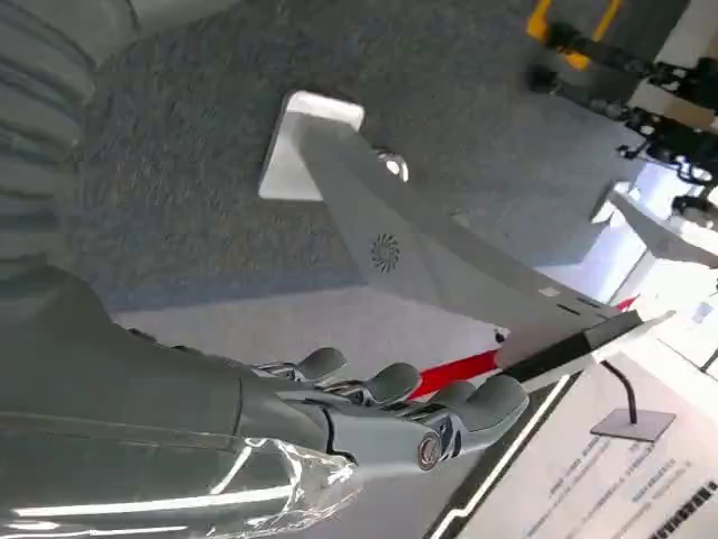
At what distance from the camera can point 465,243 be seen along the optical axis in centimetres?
106.0

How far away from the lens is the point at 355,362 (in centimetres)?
250.3

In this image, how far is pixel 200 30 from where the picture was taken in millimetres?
1126

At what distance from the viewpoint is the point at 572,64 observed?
211.7 cm

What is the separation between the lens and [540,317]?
87.6 cm

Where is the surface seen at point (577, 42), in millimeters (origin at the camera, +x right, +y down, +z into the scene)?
(880, -916, 1902)

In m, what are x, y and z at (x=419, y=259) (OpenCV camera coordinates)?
(0.133, -0.021, 1.065)

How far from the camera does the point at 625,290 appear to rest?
198.29 inches

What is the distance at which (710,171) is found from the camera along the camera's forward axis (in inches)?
61.46

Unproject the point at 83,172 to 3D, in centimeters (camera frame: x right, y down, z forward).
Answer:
(-63.4, -22.4, 115.3)

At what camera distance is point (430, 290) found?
1049 mm

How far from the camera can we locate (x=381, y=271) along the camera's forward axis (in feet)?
3.771
